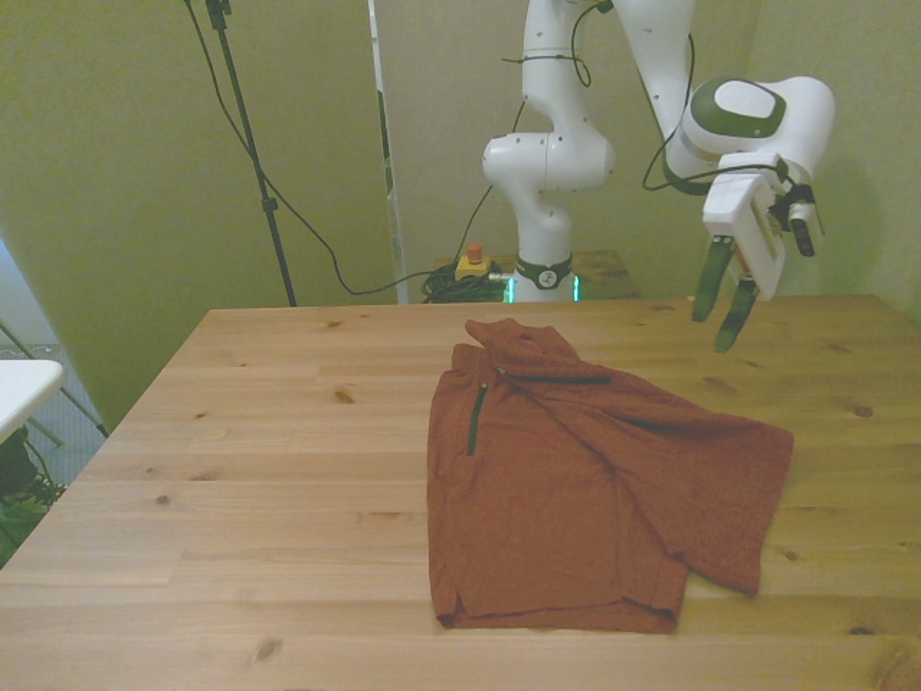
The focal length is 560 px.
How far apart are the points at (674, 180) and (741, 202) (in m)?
0.22
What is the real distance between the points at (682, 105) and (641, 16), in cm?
13.7
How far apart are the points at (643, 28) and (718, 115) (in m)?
0.19
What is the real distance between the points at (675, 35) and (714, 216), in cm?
33.6
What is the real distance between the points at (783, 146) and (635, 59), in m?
0.26
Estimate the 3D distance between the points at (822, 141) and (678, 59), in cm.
25.1
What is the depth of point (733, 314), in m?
0.70
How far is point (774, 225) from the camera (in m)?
0.68
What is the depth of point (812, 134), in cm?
66.1
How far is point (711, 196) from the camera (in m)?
0.63
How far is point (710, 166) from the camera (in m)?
0.74
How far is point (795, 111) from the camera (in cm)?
67.1
